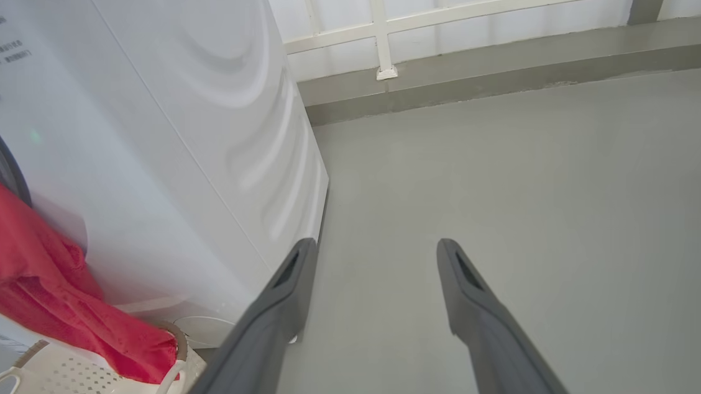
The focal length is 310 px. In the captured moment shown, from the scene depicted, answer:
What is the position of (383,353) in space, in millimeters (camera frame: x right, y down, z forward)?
(48, 227, 440)

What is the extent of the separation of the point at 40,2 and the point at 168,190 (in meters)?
0.144

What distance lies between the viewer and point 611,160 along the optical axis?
0.594 meters

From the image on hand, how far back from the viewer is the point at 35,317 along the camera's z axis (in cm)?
33.7

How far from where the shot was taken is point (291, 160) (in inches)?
21.48

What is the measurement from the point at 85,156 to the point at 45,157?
59 millimetres

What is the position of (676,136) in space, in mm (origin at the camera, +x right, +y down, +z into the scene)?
(695, -130, 594)

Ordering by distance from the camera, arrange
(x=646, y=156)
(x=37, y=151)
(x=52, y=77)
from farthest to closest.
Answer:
(x=646, y=156)
(x=37, y=151)
(x=52, y=77)

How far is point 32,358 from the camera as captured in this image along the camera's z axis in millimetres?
428

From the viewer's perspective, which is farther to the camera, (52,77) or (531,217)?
(531,217)

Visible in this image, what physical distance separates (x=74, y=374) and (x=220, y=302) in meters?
0.310

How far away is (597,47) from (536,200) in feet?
2.124

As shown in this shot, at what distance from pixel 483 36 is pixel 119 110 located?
1.127 meters

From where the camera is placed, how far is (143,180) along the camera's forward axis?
0.251 m

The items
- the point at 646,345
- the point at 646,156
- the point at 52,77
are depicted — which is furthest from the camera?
the point at 646,156

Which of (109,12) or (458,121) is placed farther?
(458,121)

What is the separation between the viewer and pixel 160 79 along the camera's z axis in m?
0.270

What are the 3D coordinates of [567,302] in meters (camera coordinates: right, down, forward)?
(0.315, 0.153, 0.422)

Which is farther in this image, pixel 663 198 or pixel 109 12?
pixel 663 198

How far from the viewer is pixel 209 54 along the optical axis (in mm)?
343

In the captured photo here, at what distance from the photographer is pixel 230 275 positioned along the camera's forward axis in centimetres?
34.2

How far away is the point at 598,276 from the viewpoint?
0.436 metres

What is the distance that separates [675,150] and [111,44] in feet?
2.971
